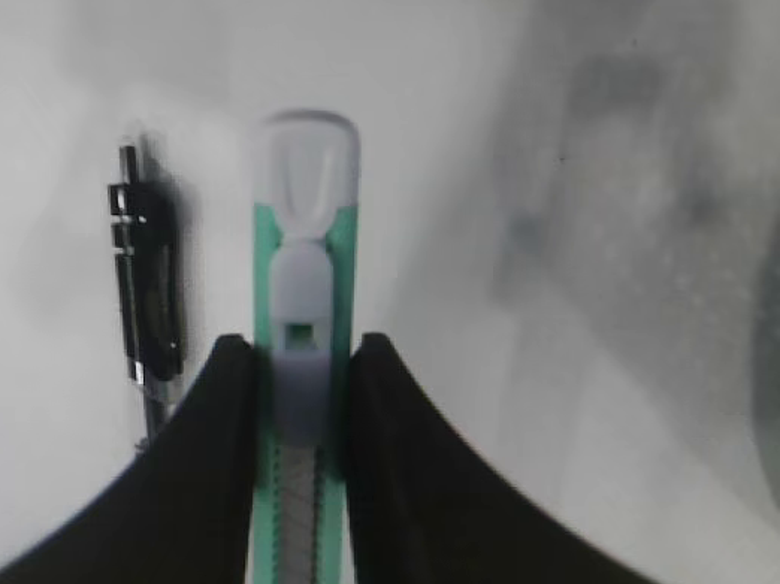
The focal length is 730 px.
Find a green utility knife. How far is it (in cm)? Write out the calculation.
Pixel: (307, 148)
Opposite edges: (259, 349), (348, 349)
Apparent size = 348 − 259 = 89 px
Actual size ≈ 1.3 cm
Depth = focal length × actual size ÷ apparent size = 730 × 1.3 ÷ 89 = 10.7 cm
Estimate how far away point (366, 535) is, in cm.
9.6
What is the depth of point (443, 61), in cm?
16.9
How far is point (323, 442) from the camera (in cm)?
10.6
